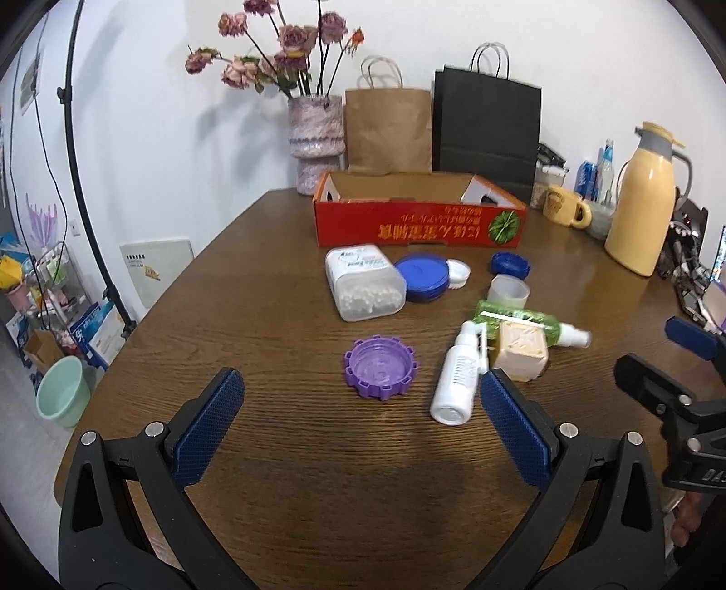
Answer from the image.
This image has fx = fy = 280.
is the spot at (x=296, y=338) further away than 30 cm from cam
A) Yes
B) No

B

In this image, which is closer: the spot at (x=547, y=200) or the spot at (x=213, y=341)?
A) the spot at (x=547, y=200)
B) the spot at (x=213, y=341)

B

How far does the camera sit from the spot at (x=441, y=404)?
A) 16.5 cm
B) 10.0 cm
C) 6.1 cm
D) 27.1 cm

A

